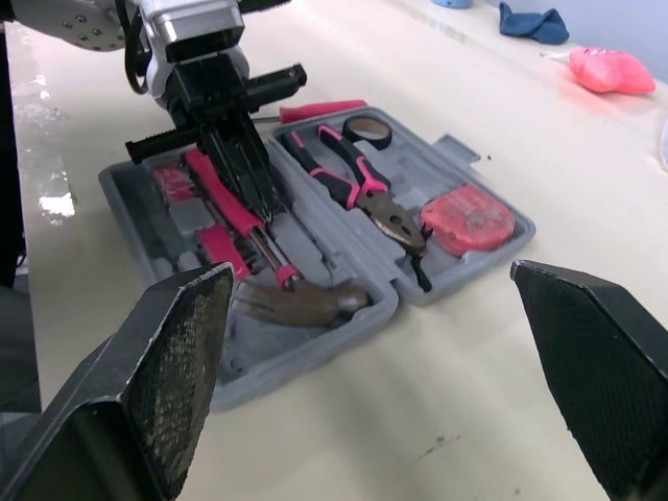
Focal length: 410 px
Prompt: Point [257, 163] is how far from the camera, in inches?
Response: 10.5 inches

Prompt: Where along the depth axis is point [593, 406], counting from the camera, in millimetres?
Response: 71 millimetres

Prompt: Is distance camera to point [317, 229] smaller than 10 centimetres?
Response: nope

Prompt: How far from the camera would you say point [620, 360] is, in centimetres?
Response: 6.5 centimetres

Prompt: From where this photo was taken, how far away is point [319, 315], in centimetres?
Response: 22.7 centimetres

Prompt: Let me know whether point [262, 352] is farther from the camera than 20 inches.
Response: nope

